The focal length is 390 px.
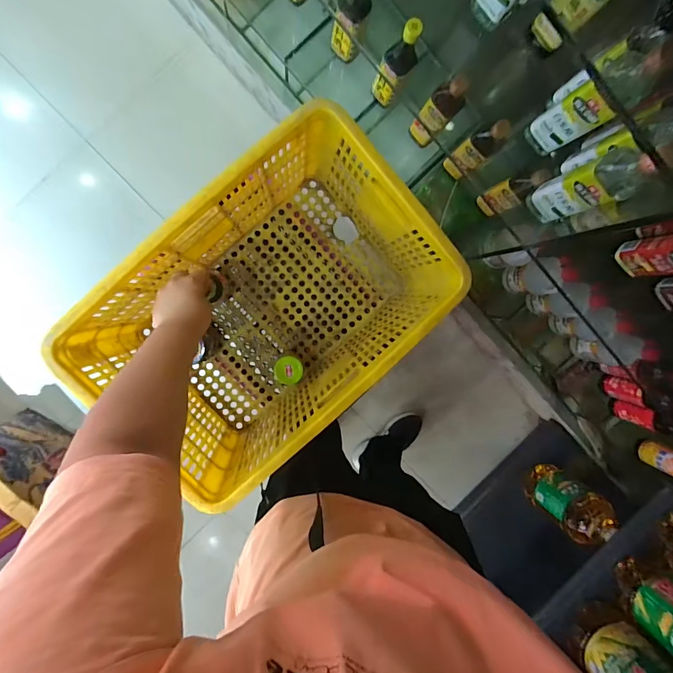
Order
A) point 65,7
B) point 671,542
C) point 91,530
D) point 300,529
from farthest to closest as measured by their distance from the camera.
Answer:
point 65,7
point 671,542
point 300,529
point 91,530

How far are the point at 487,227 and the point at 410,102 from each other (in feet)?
1.28

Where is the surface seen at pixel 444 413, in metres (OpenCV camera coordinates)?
(0.408, 0.290, 1.487)

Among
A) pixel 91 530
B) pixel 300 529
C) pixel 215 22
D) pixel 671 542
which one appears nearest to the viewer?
pixel 91 530

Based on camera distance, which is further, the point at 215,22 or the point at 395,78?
the point at 215,22

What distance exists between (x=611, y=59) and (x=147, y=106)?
1383mm

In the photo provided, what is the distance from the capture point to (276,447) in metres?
0.64

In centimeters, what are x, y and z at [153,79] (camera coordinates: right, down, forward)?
(-61.7, -86.7, 132.5)

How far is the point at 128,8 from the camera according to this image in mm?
1265

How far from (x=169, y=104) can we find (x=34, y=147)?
2.779 ft

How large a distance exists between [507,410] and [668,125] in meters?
1.13

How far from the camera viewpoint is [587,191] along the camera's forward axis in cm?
57.7

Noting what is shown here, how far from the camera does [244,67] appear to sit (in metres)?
1.21

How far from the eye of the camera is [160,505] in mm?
299

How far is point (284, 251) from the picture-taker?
880 millimetres

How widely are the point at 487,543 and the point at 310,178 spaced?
1311mm

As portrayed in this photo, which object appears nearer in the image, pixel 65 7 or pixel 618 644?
pixel 618 644

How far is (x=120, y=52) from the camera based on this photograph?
131.5cm

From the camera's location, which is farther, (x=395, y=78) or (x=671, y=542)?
(x=671, y=542)

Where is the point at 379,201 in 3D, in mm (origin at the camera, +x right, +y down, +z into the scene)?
(74, -233, 680)

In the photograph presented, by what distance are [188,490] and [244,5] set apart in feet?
4.22

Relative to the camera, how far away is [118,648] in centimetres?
18.4

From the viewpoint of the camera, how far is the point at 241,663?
0.666 feet
